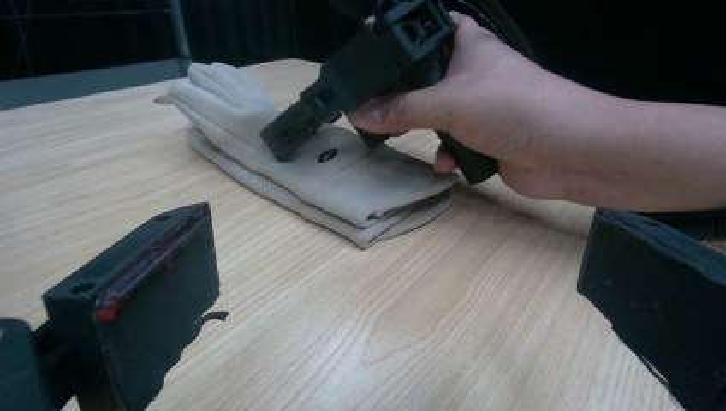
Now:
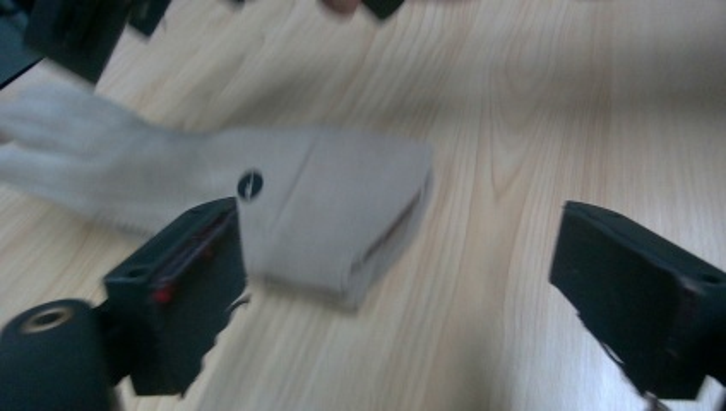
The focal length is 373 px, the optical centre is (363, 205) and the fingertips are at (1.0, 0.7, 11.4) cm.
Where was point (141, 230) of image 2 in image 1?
[242, 162]
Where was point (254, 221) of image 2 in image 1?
[320, 171]
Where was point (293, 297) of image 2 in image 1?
[323, 229]
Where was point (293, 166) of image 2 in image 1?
[357, 156]
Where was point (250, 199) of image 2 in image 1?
[324, 161]
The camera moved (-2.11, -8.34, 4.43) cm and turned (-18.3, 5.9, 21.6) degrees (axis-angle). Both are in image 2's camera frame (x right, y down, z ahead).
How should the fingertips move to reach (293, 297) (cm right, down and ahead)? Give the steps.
Match in image 1: (323, 229)
Lens distortion: small
With the camera's turn undone = (323, 229) rotated by (18.3, -5.9, -21.6) degrees = (272, 131)
Parallax in y = 131 − 297 = -166 px
Pixels from centre = 131 − 205 = -74 px
Depth = (focal length × move down − pixels from centre × move ahead) ÷ parallax = (373 × (-8.34) − (-74) × 4.43) ÷ (-166) = (-3110.82 − (-327.82)) ÷ (-166) = -2783 ÷ (-166) = 16.8 cm
Right of the camera = (x − centre x) × depth ÷ focal length = (293 − 363) × 16.8 ÷ 373 = -3.2 cm
Down from the camera = (y − centre y) × depth ÷ focal length = (297 − 205) × 16.8 ÷ 373 = 4.1 cm
From the fingertips = (right, down, depth) − fingertips = (-3.2, 4.1, 16.8) − (1.0, 0.7, 11.4) = (-4.2, 3.4, 5.4) cm
Is that point where the fingertips would close? no
